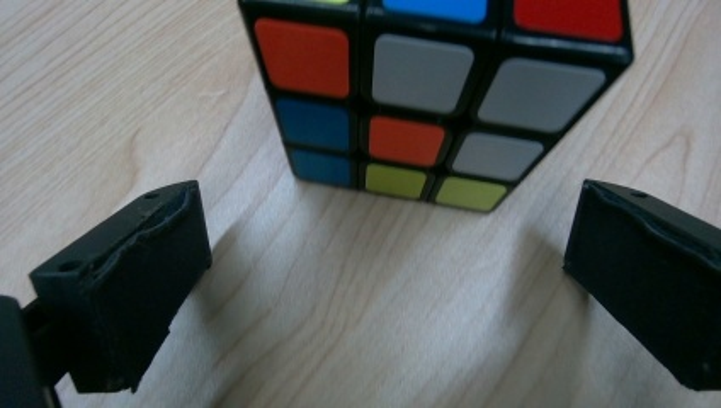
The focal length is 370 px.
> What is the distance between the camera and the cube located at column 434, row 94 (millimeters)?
62 millimetres
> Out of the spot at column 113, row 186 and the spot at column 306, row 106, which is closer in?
the spot at column 306, row 106
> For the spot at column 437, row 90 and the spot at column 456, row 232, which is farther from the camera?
the spot at column 456, row 232
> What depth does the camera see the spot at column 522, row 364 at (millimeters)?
87 millimetres
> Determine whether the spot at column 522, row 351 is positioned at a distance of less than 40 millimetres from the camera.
nope
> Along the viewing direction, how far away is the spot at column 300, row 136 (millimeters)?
82 millimetres
